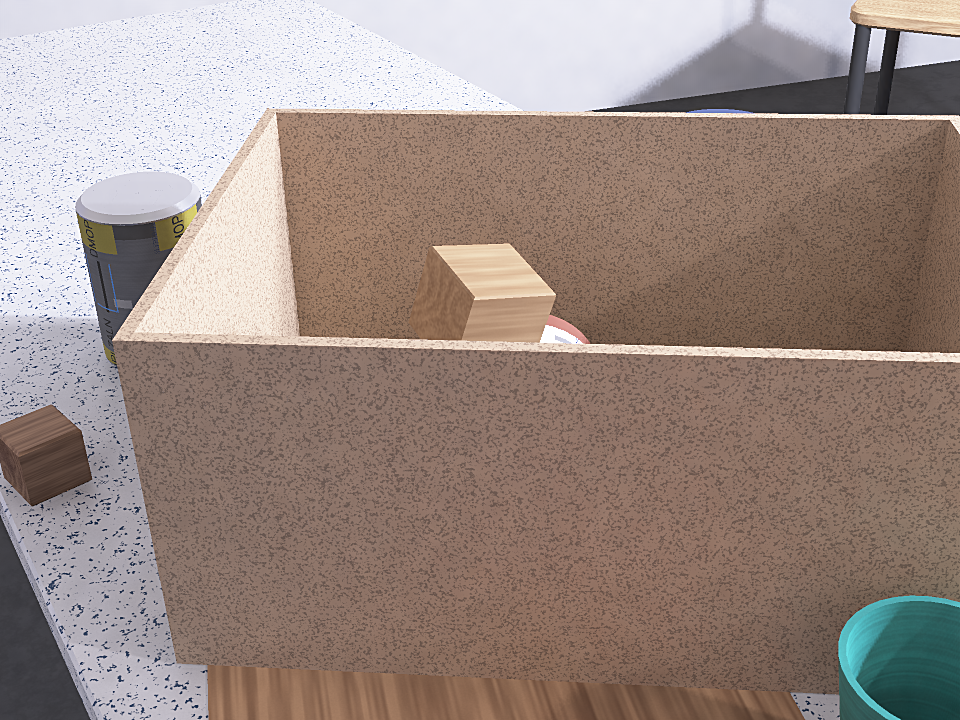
<question>Can you tell how far the surface at x=508, y=473 is from the camera, in centimetres? Tell me briefly.</question>
<answer>Its depth is about 48.5 cm.</answer>
<question>Can you tell how far the block at x=480, y=296 is from the camera, in centimetres? Tell me briefly.</question>
<answer>Its depth is about 55.9 cm.</answer>
<question>Can you tell how far the surface at x=591, y=106 is from the camera, in centimetres? Tell me briefly.</question>
<answer>Its depth is about 306.7 cm.</answer>
<question>Can you tell how far the surface at x=536, y=623 is from the camera, in centimetres? Tell me briefly.</question>
<answer>Its depth is about 52.6 cm.</answer>
<question>Can you tell how far the surface at x=898, y=415 is from the camera, in centimetres? Tell me briefly.</question>
<answer>Its depth is about 45.7 cm.</answer>
<question>Can you tell how far the surface at x=64, y=438 is from the camera, in centimetres? Tell me briefly.</question>
<answer>Its depth is about 65.4 cm.</answer>
<question>How far from the camera would you say the surface at x=22, y=210 is, in centimetres? Tell me briefly.</question>
<answer>It's roughly 99.4 cm from the lens.</answer>
